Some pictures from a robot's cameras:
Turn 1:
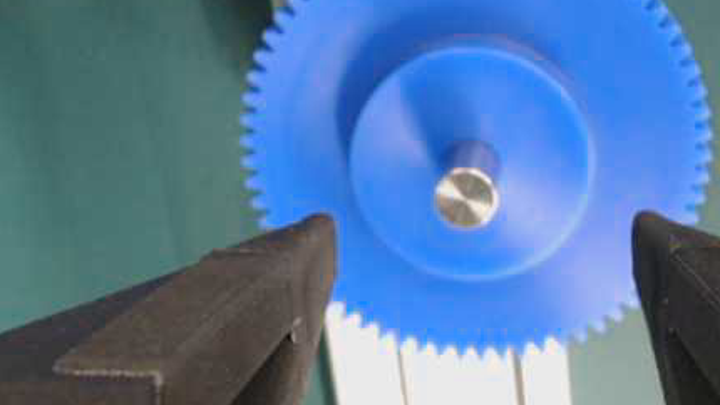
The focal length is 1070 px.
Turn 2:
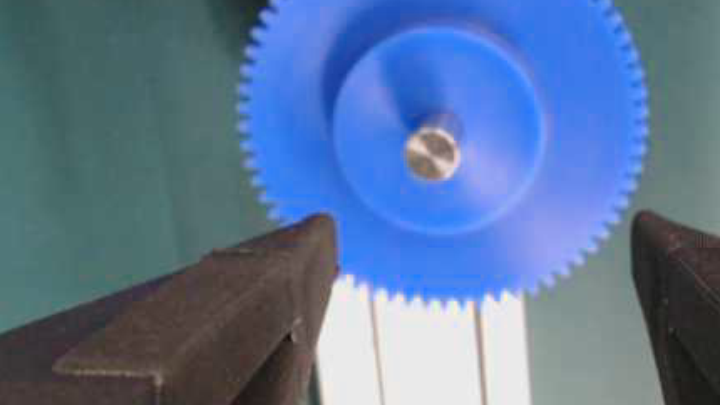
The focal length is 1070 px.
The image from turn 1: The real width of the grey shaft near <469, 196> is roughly 0.4 inches.
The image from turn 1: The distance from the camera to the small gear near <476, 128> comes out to 8.7 inches.
